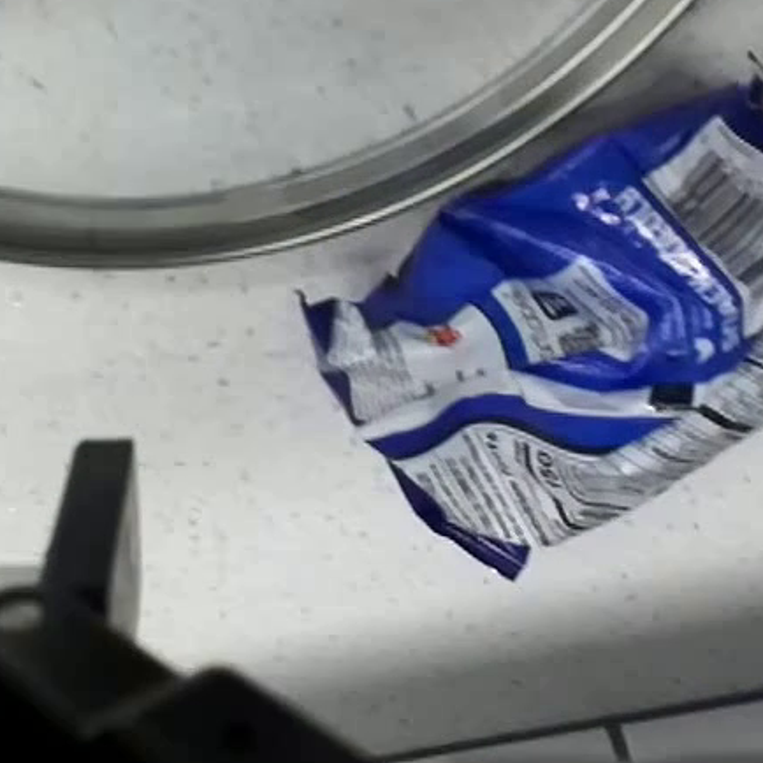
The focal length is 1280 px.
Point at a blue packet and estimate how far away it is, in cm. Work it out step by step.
Position in the image: (600, 338)
Edges: (542, 166), (721, 452)
Size in the image = √((721 − 542)² + (452 − 166)²) = 337 px
True size ≈ 8.3 cm
Distance = focal length × true size ÷ size in the image = 1280 × 8.3 ÷ 337 = 31.5 cm
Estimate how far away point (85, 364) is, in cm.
34.3
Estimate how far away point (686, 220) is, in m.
0.27
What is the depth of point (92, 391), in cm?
34.9
